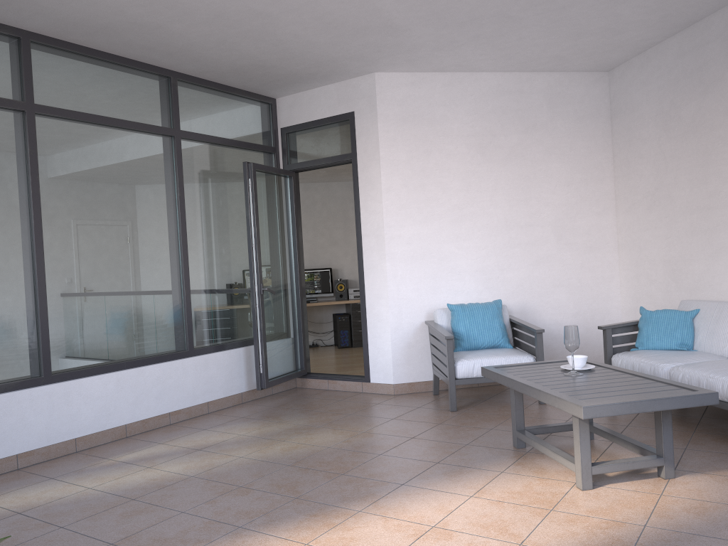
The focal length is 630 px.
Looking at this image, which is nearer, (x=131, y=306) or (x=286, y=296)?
(x=131, y=306)

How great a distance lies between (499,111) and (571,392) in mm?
3381

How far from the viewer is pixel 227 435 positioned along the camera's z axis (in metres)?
4.60

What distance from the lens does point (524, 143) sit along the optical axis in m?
5.90

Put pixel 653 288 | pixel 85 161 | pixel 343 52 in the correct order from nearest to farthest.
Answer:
pixel 85 161
pixel 343 52
pixel 653 288

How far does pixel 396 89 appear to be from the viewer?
5678 millimetres

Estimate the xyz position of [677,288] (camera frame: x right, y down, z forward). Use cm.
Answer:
(262, 13, 527)

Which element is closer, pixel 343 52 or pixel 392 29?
pixel 392 29

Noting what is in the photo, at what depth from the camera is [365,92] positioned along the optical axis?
5712 millimetres

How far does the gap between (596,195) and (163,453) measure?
14.6 feet

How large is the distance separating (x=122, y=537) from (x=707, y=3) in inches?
197

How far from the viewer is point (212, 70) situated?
17.5 feet

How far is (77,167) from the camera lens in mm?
4550

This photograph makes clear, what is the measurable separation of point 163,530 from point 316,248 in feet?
25.0

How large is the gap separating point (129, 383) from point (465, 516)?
115 inches

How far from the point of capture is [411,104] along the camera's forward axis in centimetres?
571

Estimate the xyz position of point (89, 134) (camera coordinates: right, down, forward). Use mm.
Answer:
(-2020, -1016, 4634)

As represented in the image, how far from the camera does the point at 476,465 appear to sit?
11.8 ft

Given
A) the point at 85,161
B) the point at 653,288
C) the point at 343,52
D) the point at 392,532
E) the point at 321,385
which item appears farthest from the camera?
the point at 321,385

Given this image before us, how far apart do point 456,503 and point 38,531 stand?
6.59 feet

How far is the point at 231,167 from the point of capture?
5802 millimetres

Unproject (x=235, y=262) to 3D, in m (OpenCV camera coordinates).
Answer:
(-1.18, -0.09, 5.79)

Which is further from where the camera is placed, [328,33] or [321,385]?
[321,385]
